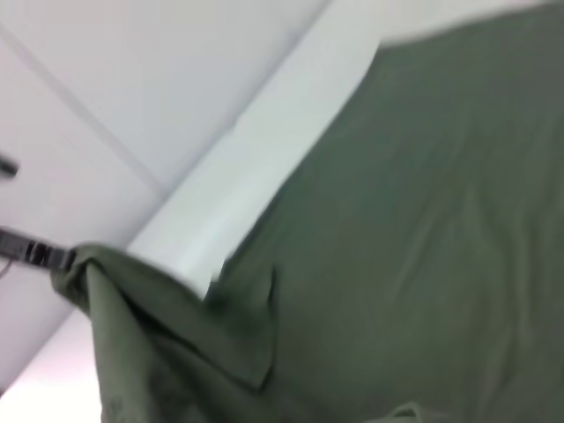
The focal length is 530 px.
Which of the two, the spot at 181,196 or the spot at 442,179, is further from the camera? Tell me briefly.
The more distant is the spot at 181,196.
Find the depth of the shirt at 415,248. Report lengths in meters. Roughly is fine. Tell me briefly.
It's roughly 0.47 m from the lens.
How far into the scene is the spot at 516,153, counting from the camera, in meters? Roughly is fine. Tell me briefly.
Estimated at 0.47 m.
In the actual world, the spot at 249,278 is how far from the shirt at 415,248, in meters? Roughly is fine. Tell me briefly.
~0.21 m
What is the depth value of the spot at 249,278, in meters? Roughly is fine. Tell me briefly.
Its depth is about 0.60 m.
